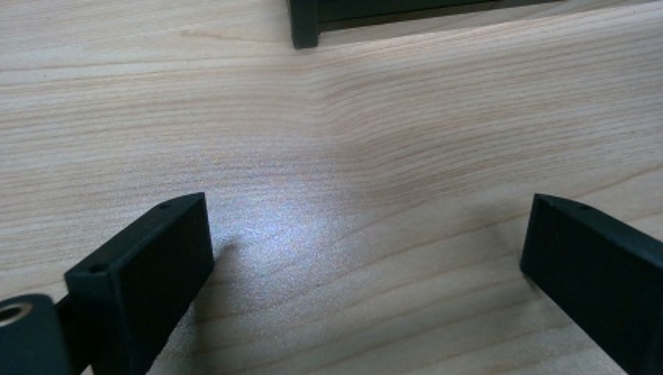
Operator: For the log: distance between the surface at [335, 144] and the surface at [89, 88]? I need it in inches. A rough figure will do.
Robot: 5
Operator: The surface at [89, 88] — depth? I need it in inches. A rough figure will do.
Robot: 6
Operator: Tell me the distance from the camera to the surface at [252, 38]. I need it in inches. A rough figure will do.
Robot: 7
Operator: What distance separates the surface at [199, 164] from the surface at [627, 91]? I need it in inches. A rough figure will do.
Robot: 8
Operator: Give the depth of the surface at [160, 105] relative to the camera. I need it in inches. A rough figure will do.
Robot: 6
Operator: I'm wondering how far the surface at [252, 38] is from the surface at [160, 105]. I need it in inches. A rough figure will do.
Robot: 2
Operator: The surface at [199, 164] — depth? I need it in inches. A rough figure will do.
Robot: 6
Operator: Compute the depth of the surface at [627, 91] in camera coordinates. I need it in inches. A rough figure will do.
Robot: 6
